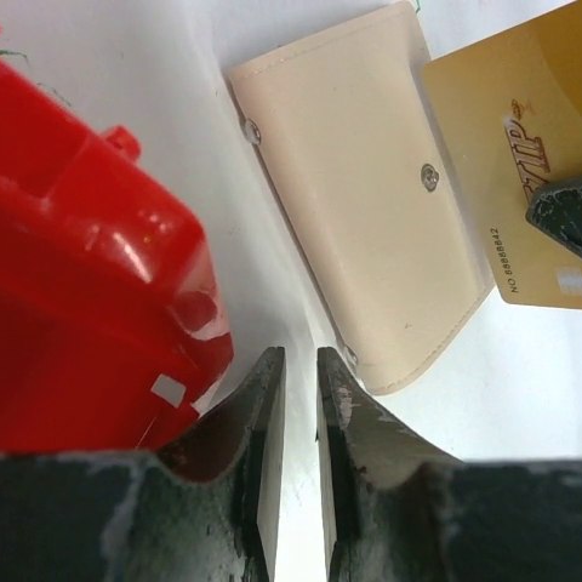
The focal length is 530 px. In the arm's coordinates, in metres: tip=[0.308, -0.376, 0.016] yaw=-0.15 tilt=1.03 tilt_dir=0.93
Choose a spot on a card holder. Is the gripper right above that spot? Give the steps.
Card holder: pixel (329, 91)
Where the gripper would land: (286, 355)
Gap right in the picture: about 0.005 m
Gap up in the picture: about 0.075 m
Picture right, in the arm's axes = (cos(yaw), sin(yaw)) = (cos(-0.15), sin(-0.15)) = (0.989, -0.149)
Picture up, in the arm's axes = (-sin(yaw), cos(yaw)) = (0.149, 0.989)
Move = gap right * picture right + gap up * picture up = 0.005 * (0.989, -0.149) + 0.075 * (0.149, 0.989) = (0.016, 0.073) m
Target = tip + move = (0.308, -0.376) + (0.016, 0.073) = (0.324, -0.303) m
Distance to move = sqrt(0.016^2 + 0.073^2) = 0.075 m
Lined up (within 0.02 m)? 0.075 >= 0.02, so no
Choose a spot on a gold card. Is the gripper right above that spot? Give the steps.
Gold card: pixel (524, 91)
Where the gripper would land: (286, 355)
Gap right in the picture: about 0.042 m
Gap up in the picture: about 0.072 m
Picture right, in the arm's axes = (cos(yaw), sin(yaw)) = (cos(-0.15), sin(-0.15)) = (0.989, -0.149)
Picture up, in the arm's axes = (-sin(yaw), cos(yaw)) = (0.149, 0.989)
Move = gap right * picture right + gap up * picture up = 0.042 * (0.989, -0.149) + 0.072 * (0.149, 0.989) = (0.052, 0.065) m
Target = tip + move = (0.308, -0.376) + (0.052, 0.065) = (0.360, -0.311) m
Distance to move = sqrt(0.052^2 + 0.065^2) = 0.083 m
Lined up (within 0.02 m)? 0.083 >= 0.02, so no
